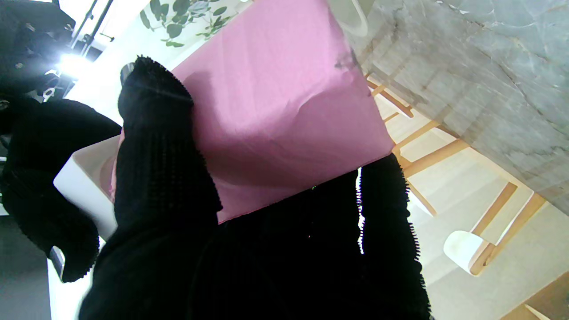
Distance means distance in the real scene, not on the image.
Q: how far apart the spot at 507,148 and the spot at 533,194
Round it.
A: I get 10 cm.
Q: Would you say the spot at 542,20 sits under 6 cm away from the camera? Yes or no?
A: No.
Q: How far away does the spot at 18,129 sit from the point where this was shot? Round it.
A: Estimated at 16 cm.
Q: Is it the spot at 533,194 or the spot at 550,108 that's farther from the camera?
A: The spot at 533,194 is the more distant one.
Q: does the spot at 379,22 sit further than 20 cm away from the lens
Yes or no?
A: Yes.
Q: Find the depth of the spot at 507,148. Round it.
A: About 29 cm.
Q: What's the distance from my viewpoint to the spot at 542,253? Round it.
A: I'd say 29 cm.
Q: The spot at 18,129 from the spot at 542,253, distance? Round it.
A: Estimated: 53 cm.
